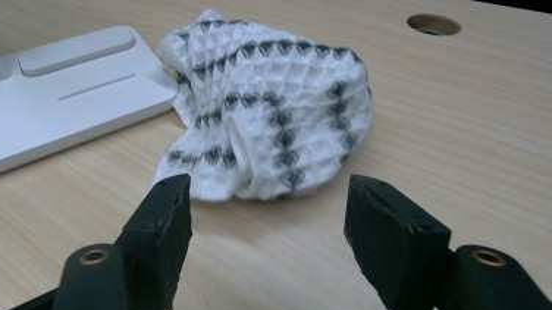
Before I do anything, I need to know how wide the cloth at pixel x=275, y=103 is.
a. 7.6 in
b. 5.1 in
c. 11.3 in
b. 5.1 in
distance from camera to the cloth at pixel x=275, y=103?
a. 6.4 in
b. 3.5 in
a. 6.4 in
